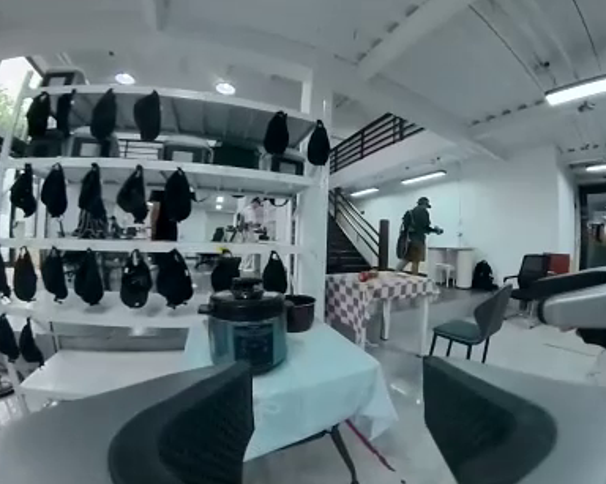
Need depth of pixel (218, 178) from the camera.
roughly 145cm
What's the depth to pixel (161, 267)?
roughly 113cm
Depth to pixel (240, 205), please.
roughly 619cm
Which has the larger distance to the camera, the cooker at (246, 327) or pixel (191, 289)?
pixel (191, 289)
